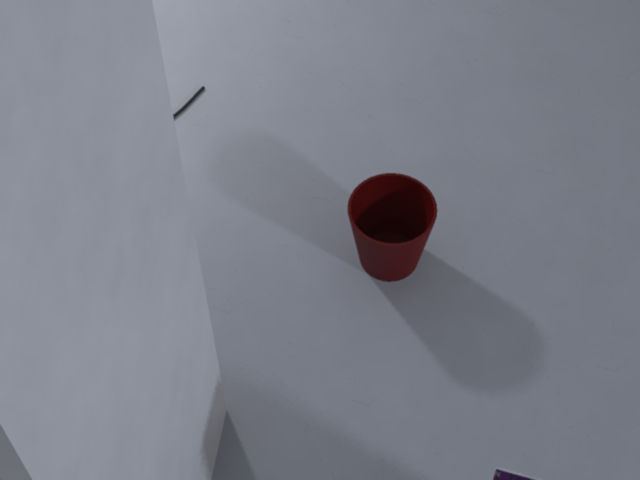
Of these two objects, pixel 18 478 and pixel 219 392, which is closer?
pixel 18 478

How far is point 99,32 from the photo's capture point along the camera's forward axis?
577 mm

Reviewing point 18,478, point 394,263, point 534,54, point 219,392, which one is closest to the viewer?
point 18,478

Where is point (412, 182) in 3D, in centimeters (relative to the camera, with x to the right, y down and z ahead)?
(9.6, -6.0, 117.4)

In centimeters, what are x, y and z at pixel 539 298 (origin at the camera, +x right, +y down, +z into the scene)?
(23.1, 6.2, 119.4)

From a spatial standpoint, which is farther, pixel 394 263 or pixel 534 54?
pixel 534 54

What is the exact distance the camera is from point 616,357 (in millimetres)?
1153

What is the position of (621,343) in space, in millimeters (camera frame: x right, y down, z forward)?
(309, 106, 1162)

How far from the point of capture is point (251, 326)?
1179 mm

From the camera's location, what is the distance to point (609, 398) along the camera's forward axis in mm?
1128

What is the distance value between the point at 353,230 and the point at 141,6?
535 millimetres

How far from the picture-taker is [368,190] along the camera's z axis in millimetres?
1181

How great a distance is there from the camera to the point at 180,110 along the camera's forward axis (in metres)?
1.339

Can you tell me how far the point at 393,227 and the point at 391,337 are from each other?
0.130m

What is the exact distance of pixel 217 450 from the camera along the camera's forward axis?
1100 mm

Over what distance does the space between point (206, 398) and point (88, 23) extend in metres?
0.513

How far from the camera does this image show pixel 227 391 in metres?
1.137

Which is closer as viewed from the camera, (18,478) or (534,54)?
(18,478)

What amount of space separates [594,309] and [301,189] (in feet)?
1.137

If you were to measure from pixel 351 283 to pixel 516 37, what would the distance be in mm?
415

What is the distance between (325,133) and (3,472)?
0.819m

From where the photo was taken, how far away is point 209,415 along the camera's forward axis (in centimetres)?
103.2

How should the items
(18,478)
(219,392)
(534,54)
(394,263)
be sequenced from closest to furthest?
(18,478), (219,392), (394,263), (534,54)
